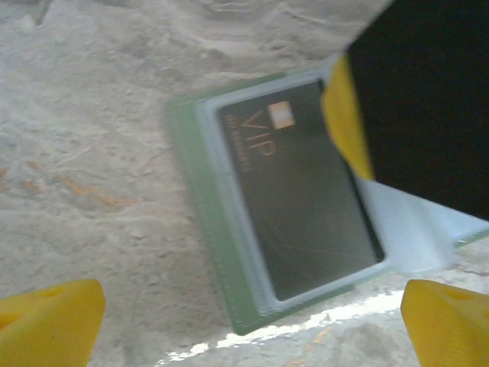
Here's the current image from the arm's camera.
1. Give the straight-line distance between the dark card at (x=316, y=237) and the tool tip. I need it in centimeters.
The gap is 4.7 cm.
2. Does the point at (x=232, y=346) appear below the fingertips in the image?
Yes.
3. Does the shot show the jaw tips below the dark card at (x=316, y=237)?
Yes.
